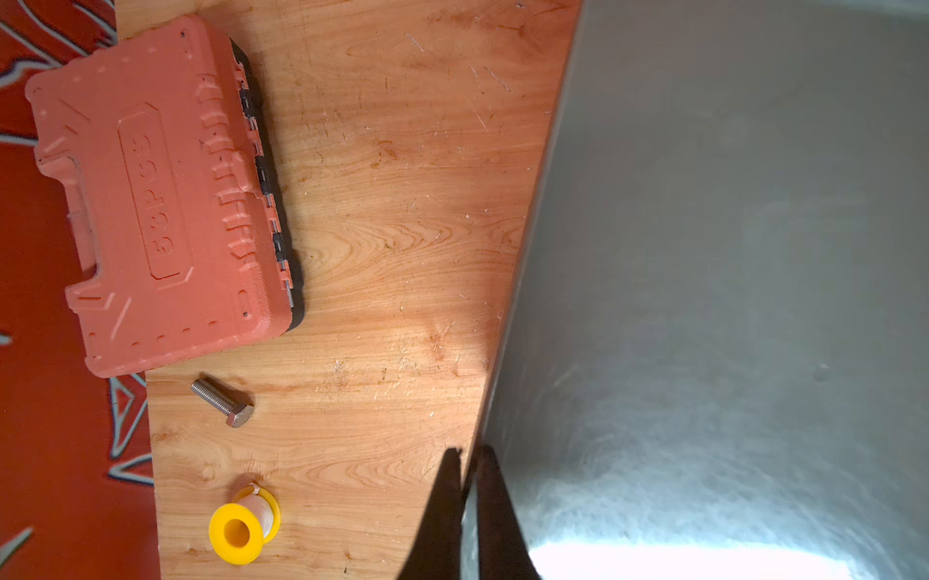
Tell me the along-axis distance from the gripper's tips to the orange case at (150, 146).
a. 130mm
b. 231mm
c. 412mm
b
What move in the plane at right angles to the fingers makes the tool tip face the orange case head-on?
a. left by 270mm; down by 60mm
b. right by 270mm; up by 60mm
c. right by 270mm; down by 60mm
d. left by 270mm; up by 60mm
d
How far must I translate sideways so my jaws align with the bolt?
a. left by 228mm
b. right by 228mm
a
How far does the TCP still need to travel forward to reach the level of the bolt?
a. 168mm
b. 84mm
a
